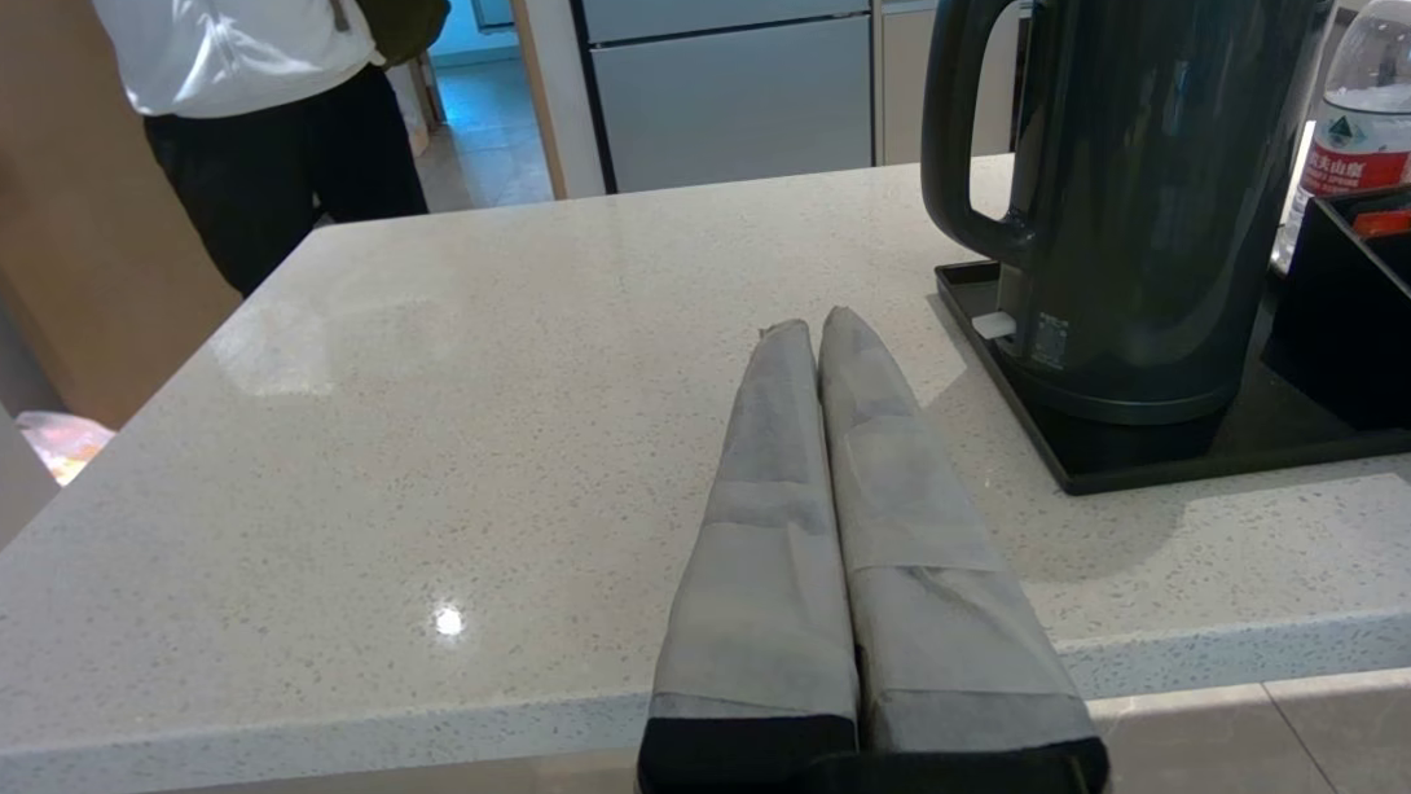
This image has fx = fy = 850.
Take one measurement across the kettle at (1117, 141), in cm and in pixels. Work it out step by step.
Physical size ~ 18.0 cm
Edge pixels: (925, 91), (1287, 186)
Apparent size = sqrt((1287 - 925)**2 + (186 - 91)**2) = 374 px
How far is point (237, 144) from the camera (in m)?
1.432
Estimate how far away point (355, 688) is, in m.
0.367
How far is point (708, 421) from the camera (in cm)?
50.4
